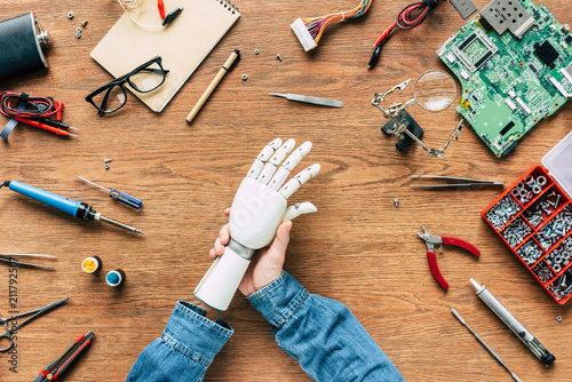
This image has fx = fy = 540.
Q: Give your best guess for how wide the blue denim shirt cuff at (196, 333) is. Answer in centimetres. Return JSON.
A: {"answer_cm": 9.4}
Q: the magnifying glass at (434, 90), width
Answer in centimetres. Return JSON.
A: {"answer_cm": 7.0}
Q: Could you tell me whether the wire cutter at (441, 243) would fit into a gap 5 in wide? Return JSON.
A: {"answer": true}
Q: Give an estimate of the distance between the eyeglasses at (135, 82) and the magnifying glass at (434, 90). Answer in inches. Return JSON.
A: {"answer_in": 20.0}
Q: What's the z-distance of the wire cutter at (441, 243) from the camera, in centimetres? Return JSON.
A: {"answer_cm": 89.8}
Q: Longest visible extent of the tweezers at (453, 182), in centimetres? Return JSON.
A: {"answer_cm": 15.7}
